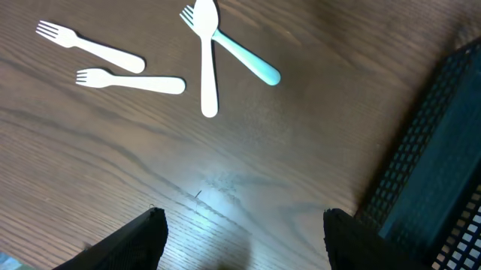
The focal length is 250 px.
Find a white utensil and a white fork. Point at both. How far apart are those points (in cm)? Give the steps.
White utensil: at (61, 34), depth ≈ 34.8 cm
White fork: at (94, 78), depth ≈ 34.5 cm
Offset across the image ≈ 8.1 cm
Depth offset = 34.8 - 34.5 = 0.3 cm
Total distance = sqrt(offset across the image^2 + depth offset^2) = sqrt(8.1^2 + 0.3^2) = 8.1 cm
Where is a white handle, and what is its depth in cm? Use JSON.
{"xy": [125, 60], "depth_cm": 34.2}
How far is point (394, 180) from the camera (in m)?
0.28
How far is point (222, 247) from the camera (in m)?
0.34
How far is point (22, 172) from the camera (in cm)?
35.4
